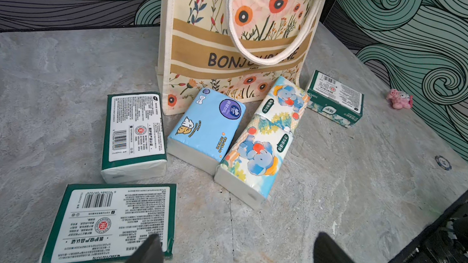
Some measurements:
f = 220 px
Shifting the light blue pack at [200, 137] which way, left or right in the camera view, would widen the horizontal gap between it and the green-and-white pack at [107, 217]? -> Right.
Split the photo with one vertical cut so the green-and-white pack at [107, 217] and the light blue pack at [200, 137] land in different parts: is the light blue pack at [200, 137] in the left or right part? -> Right.
